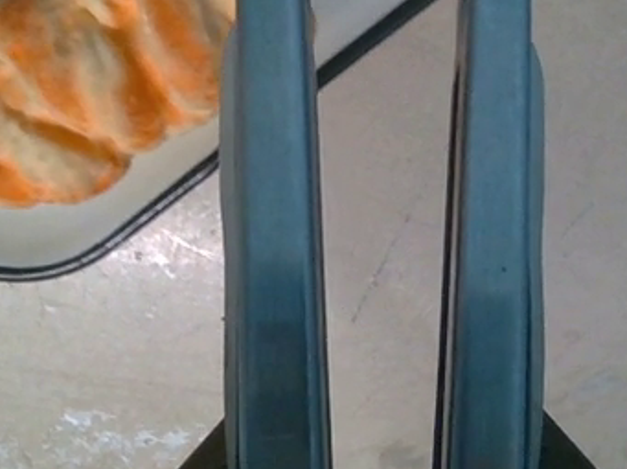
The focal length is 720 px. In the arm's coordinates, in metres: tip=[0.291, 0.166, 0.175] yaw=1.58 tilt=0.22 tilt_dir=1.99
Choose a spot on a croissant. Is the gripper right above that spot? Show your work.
Croissant: at (34, 94)
Going straight down, the gripper lands at: (386, 432)
Gap right in the image: about -0.068 m
Gap up in the image: about 0.020 m
Image right, in the arm's axes = (cos(yaw), sin(yaw)) = (cos(1.58), sin(1.58)) = (-0.009, 1.000)
Image up, in the arm's axes = (-sin(yaw), cos(yaw)) = (-1.000, -0.009)
Move = gap right * image right + gap up * image up = -0.068 * (-0.009, 1.000) + 0.020 * (-1.000, -0.009) = (-0.019, -0.068) m
New position = tip + move = (0.291, 0.166) + (-0.019, -0.068) = (0.272, 0.098) m
Length of the move = sqrt((-0.019)^2 + (-0.068)^2) = 0.071 m
Lined up (within 0.02 m)? 0.071 >= 0.02, so no
